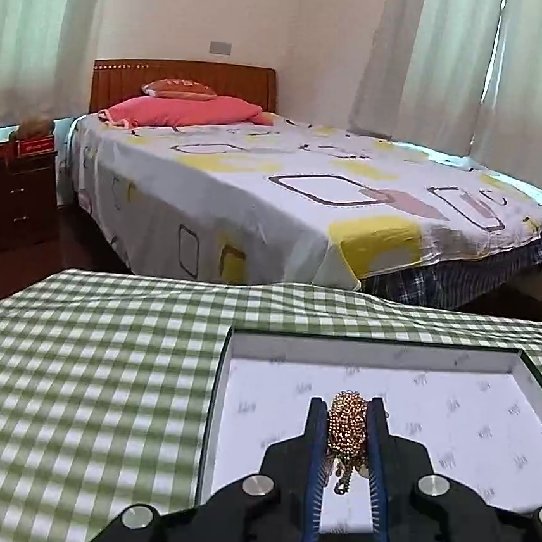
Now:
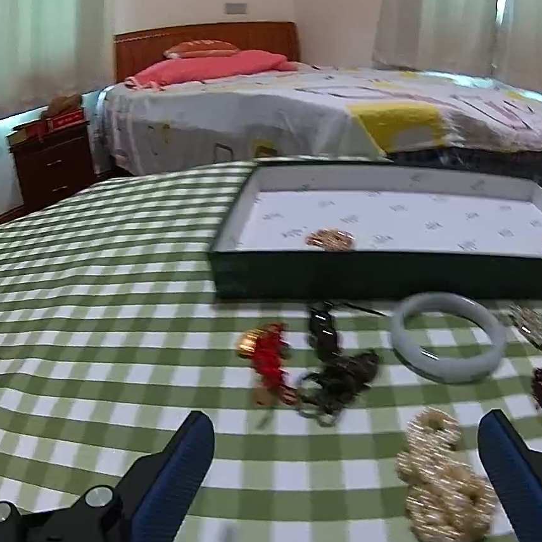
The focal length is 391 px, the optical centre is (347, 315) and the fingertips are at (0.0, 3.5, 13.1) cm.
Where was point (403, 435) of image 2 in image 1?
out of view
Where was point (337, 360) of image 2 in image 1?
out of view
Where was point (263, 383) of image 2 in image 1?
out of view
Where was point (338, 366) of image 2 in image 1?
out of view
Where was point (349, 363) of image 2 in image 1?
out of view
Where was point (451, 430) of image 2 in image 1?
out of view
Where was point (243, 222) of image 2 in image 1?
[219, 416]
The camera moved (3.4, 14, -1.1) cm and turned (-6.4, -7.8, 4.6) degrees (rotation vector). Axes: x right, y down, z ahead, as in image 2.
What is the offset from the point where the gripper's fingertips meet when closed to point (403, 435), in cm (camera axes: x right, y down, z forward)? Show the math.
In image 1: out of view, so can't triangulate
Depth by eye ≈ 17.0 cm
Right of the camera ≈ 2.6 cm
Down from the camera ≈ 5.5 cm
From the fingertips = (right, down, depth) - fingertips = (2.6, 5.5, 17.0) - (0.0, 3.5, 13.1) = (2.6, 2.0, 3.9) cm
Between the fingers? no
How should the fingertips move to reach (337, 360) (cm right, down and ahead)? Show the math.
In image 1: out of view, so can't triangulate
Depth by eye ≈ 19.7 cm
Right of the camera = (x - centre x) × depth / focal length = (337 - 347) × 19.7 / 391 = -0.5 cm
Down from the camera = (y - centre y) × depth / focal length = (360 - 315) × 19.7 / 391 = 2.3 cm
From the fingertips = (right, down, depth) - fingertips = (-0.5, 2.3, 19.7) - (0.0, 3.5, 13.1) = (-0.5, -1.2, 6.6) cm
Between the fingers? no
